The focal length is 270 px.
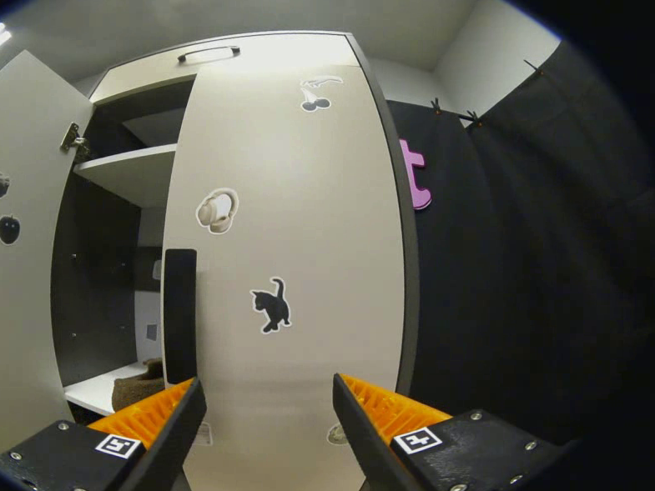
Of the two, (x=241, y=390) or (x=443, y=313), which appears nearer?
(x=241, y=390)

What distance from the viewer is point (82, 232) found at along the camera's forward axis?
333 millimetres

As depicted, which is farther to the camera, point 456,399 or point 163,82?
point 456,399

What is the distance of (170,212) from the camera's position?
0.244 meters

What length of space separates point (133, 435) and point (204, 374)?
175mm

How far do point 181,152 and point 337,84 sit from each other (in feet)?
0.764

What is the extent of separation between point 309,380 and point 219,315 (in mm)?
115

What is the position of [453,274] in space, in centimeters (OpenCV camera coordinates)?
(36.8, 8.9, 70.3)

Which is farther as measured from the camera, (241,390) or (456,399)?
(456,399)

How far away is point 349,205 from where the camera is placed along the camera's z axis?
0.869ft

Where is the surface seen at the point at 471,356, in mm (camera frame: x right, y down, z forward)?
(444, 349, 636)

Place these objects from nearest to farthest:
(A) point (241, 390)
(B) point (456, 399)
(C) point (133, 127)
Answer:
(A) point (241, 390), (C) point (133, 127), (B) point (456, 399)

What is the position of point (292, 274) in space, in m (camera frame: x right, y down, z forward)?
(-0.032, 0.031, 0.245)

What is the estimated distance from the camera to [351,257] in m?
0.255

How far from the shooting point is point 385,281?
0.254m

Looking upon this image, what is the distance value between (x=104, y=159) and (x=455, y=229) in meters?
0.870

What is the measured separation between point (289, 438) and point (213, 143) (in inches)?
15.24

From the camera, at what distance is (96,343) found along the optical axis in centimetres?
34.9

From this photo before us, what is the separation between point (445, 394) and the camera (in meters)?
0.609

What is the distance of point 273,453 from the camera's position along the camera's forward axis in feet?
0.676

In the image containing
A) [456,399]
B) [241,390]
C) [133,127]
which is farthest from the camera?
[456,399]

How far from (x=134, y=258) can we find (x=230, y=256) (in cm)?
47.8

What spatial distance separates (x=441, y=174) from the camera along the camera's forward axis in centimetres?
78.1
